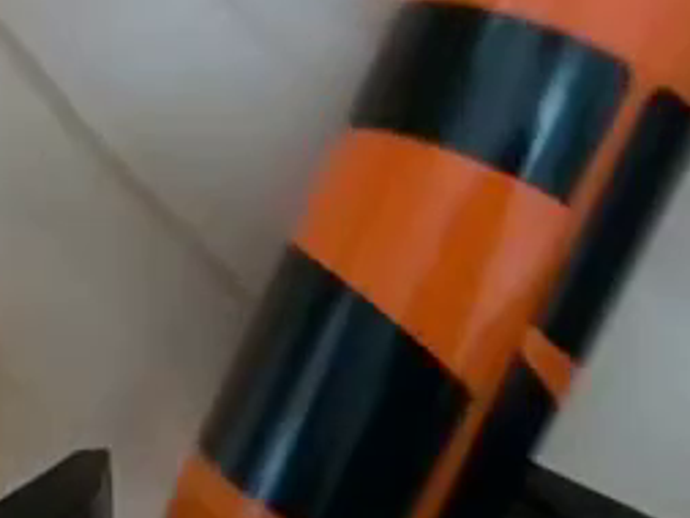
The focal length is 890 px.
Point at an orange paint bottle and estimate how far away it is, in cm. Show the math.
Pixel: (437, 279)
Opposite edges: (337, 144), (620, 286)
Apparent size = sqrt((620 - 337)^2 + (286 - 144)^2) = 317 px
True size ≈ 3.0 cm
Depth = focal length * true size / apparent size = 890 * 3.0 / 317 = 8.4 cm
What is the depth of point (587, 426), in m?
0.120
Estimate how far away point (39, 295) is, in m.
0.113
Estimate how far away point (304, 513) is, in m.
0.081
